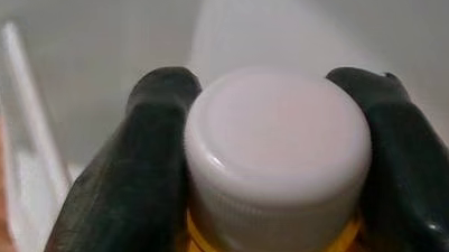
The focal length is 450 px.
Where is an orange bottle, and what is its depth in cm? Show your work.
Pixel: (278, 147)
Endpoints: (190, 202), (356, 202)
Size in the image = 356 - 190 = 166 px
True size ~ 2.4 cm
Depth = focal length * true size / size in the image = 450 * 2.4 / 166 = 6.5 cm
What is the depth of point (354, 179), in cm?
6.2
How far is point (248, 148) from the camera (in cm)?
6.3
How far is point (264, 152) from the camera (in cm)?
6.2
